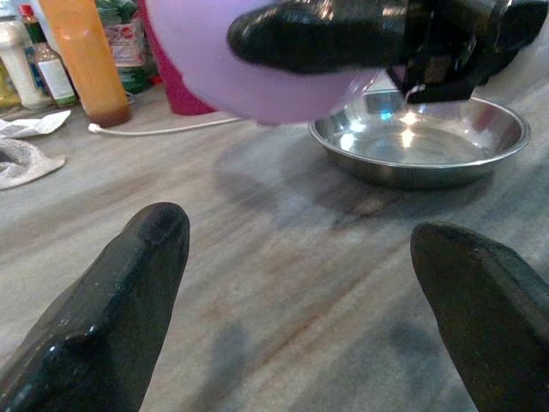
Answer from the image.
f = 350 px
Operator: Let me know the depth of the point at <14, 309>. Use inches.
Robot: 7.2 in or so.
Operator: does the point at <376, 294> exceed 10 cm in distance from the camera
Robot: yes
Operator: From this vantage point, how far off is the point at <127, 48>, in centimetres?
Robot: It's 49.4 cm away.
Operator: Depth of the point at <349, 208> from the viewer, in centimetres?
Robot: Approximately 22.8 cm.
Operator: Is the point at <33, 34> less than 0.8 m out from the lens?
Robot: yes
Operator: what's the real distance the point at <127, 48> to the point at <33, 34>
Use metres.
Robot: ~0.115 m
